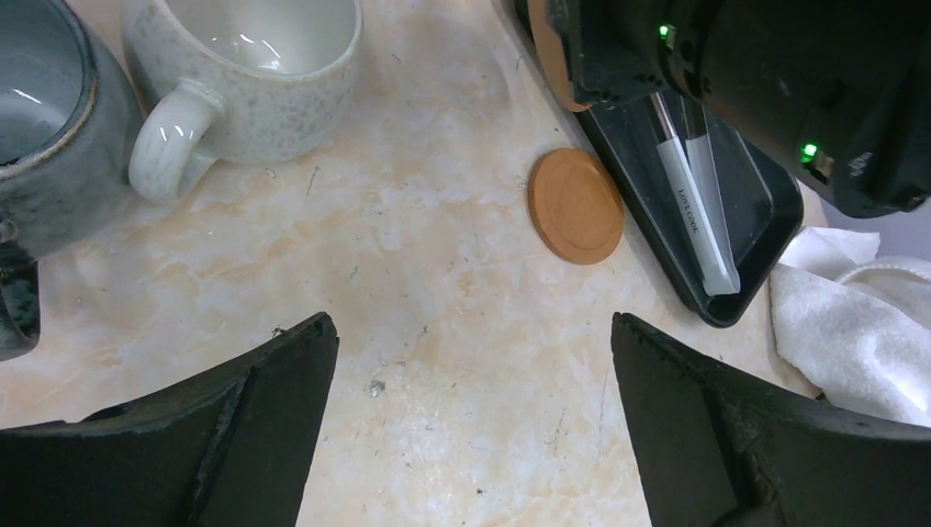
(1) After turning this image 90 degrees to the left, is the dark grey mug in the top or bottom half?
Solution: bottom
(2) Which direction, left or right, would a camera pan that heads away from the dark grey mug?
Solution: right
